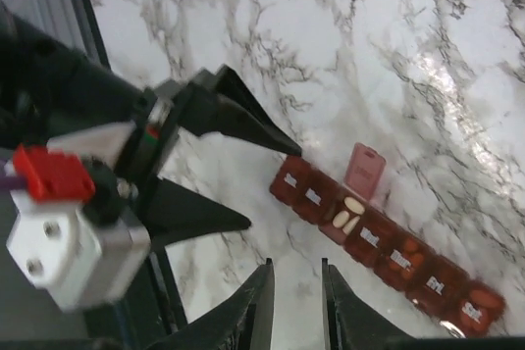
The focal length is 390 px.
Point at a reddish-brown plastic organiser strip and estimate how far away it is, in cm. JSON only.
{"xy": [466, 306], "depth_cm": 25.2}
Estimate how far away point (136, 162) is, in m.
0.188
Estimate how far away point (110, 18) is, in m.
0.487
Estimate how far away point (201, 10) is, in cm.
41.2
